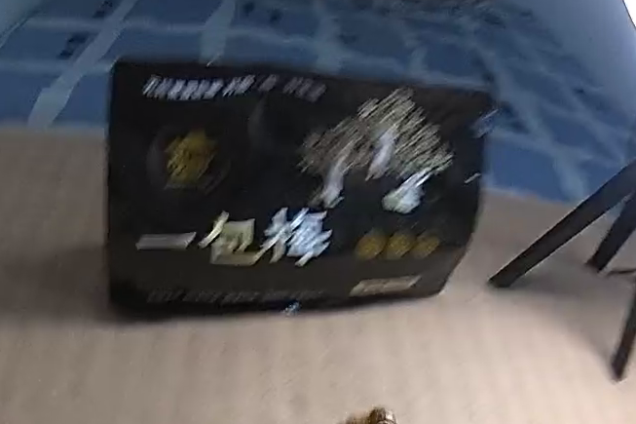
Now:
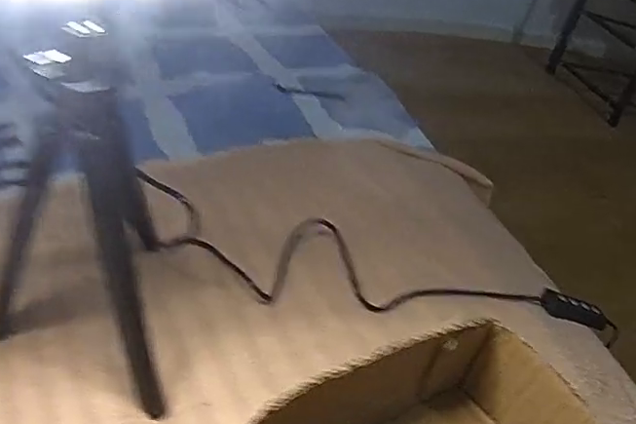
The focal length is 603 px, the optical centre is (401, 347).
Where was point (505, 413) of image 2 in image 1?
out of view
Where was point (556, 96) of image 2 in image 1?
out of view
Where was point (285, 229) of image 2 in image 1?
out of view
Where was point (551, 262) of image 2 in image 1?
out of view
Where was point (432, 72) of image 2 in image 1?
out of view
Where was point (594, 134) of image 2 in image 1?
out of view
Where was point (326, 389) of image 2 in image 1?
out of view
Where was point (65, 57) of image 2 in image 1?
out of view
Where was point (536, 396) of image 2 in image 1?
out of view
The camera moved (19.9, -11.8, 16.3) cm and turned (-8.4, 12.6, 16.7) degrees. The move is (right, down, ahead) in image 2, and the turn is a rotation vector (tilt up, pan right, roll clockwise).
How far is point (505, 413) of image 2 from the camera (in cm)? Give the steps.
In image 1: out of view, so can't triangulate
Depth ≈ 35.3 cm
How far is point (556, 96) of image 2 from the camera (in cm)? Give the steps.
In image 1: out of view, so can't triangulate
Depth ≈ 167.0 cm
